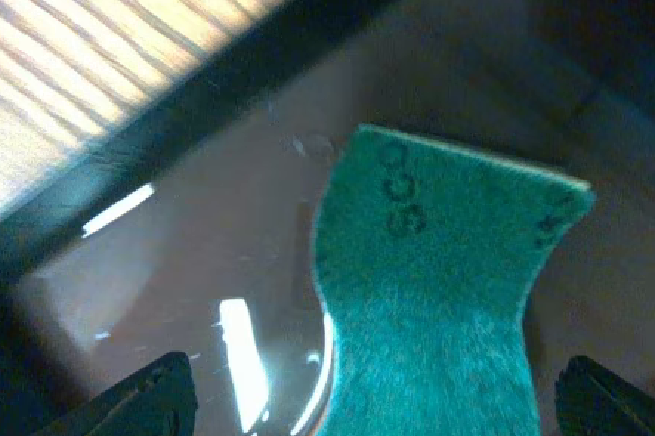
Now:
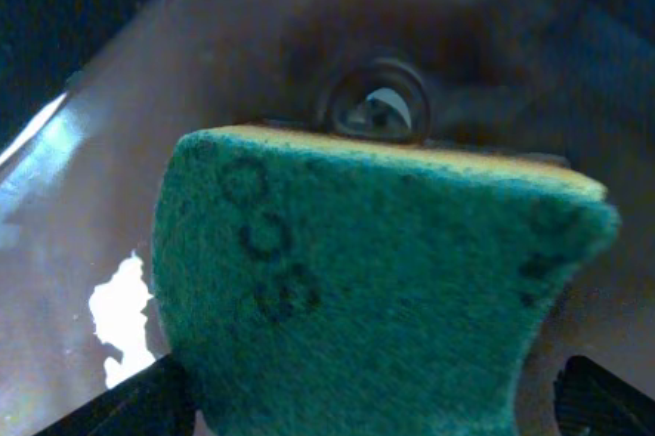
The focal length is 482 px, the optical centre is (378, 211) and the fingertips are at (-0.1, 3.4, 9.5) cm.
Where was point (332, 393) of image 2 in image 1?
[423, 284]
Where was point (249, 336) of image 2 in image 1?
[378, 245]
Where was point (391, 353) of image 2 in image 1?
[460, 264]
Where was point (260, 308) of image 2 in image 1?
[389, 229]
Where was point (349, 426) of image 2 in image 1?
[428, 308]
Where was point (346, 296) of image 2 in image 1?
[440, 226]
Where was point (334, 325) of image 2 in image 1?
[430, 242]
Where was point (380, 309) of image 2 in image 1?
[458, 236]
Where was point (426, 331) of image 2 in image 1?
[480, 254]
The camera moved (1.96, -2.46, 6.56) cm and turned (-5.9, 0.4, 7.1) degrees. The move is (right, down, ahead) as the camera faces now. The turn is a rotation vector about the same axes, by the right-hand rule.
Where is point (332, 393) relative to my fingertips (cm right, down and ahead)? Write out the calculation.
Same point in image 1: (423, 284)
Lens distortion: small
Without the rotation = (423, 284) rotated by (5.9, -0.4, -7.1) degrees = (425, 228)
Parallax in y = 228 - 393 = -165 px
Pixels from centre = 228 - 211 = 17 px
Depth = (focal length · move down - pixels from centre · move ahead) / parallax = (482 · (-2.46) - 17 · 6.56) / (-165) = (-1185.72 - 111.52) / (-165) = -1297.24 / (-165) = 7.9 cm
Right of the camera = (x - centre x) · depth / focal length = (332 - 378) · 7.9 / 482 = -0.8 cm
Down from the camera = (y - centre y) · depth / focal length = (393 - 211) · 7.9 / 482 = 3.0 cm
From the fingertips = (right, down, depth) - fingertips = (-0.8, 3.0, 7.9) - (-0.1, 3.4, 9.5) = (-0.7, -0.4, -1.6) cm
Between the fingers? maybe
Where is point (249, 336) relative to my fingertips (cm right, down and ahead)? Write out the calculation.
Same point in image 1: (378, 245)
Lens distortion: small
Without the rotation = (378, 245) rotated by (5.9, -0.4, -7.1) degrees = (376, 195)
Parallax in y = 195 - 336 = -141 px
Pixels from centre = 195 - 211 = -16 px
Depth = (focal length · move down - pixels from centre · move ahead) / parallax = (482 · (-2.46) - (-16) · 6.56) / (-141) = (-1185.72 - (-104.96)) / (-141) = -1080.76 / (-141) = 7.7 cm
Right of the camera = (x - centre x) · depth / focal length = (249 - 378) · 7.7 / 482 = -2.1 cm
Down from the camera = (y - centre y) · depth / focal length = (336 - 211) · 7.7 / 482 = 2.0 cm
From the fingertips = (right, down, depth) - fingertips = (-2.1, 2.0, 7.7) - (-0.1, 3.4, 9.5) = (-2.0, -1.4, -1.8) cm
Between the fingers? no
